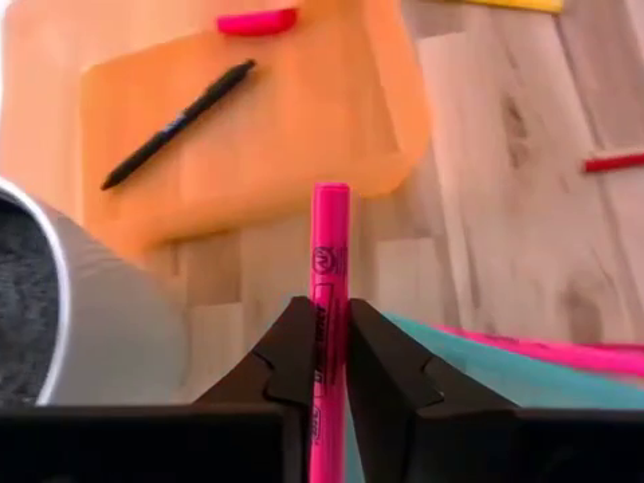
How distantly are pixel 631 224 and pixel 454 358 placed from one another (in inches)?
4.93

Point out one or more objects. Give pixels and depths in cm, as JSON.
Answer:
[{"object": "black pen", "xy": [179, 124], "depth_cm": 30.8}, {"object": "bright pink pen", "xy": [328, 290], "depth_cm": 9.8}]

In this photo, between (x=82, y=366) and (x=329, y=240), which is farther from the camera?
(x=82, y=366)

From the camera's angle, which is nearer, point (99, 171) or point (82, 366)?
point (82, 366)

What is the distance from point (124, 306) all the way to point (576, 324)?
234 millimetres

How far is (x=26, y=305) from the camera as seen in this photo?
170 millimetres

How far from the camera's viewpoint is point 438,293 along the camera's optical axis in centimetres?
25.9

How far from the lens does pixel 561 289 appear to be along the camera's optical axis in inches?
9.81

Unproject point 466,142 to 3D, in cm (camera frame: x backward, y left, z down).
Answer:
(-28.0, -9.1, -6.2)

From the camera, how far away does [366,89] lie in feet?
0.98

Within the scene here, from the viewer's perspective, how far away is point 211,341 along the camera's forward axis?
272 mm

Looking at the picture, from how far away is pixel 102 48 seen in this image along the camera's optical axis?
344 millimetres

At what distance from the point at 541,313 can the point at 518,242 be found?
4.2cm

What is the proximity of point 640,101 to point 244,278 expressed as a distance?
26.4cm

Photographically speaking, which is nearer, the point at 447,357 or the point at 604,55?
the point at 447,357

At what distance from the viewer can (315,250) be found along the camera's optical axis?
0.326 ft

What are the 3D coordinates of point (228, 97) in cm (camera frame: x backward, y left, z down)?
(-31.4, 6.8, -10.5)

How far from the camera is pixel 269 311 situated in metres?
0.27
